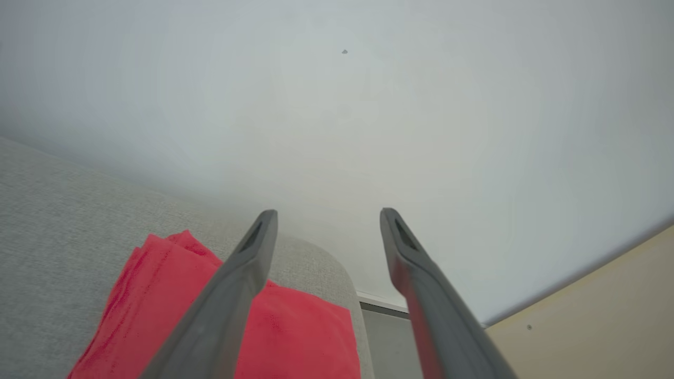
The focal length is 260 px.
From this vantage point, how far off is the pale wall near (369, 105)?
about 15.1 inches

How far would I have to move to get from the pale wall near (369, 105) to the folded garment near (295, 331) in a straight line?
about 12.1 inches

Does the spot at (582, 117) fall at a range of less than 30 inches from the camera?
yes

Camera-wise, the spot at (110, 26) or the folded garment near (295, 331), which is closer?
the folded garment near (295, 331)

